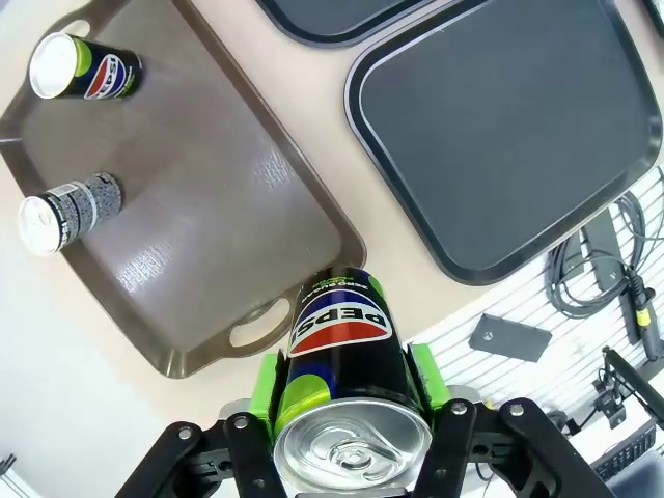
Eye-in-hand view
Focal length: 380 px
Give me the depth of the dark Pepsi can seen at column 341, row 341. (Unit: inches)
It's roughly 5.0 inches from the lens.
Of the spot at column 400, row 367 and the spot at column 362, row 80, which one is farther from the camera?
The spot at column 362, row 80, it's more distant.
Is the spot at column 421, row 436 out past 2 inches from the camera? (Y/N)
Y
